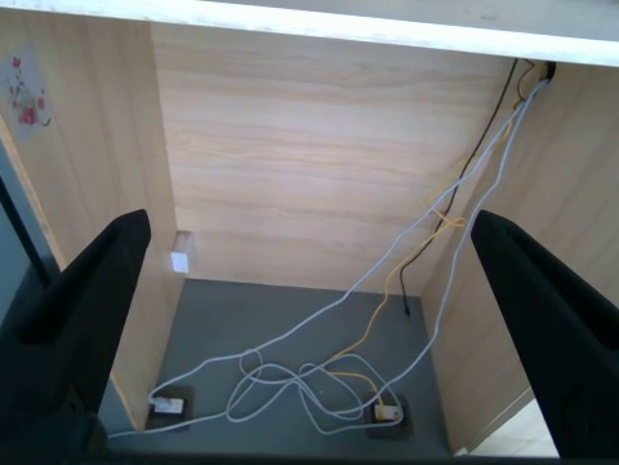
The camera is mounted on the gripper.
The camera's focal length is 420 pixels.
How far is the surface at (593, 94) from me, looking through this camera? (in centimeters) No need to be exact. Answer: Its depth is about 72 cm.
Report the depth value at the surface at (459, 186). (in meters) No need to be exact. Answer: 1.04 m.
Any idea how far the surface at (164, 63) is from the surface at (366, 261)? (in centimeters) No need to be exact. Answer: Looks like 74 cm.
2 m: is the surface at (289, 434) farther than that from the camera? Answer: Nope
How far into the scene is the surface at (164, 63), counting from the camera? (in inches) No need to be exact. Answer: Its depth is about 33 in.
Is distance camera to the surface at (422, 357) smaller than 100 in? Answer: Yep
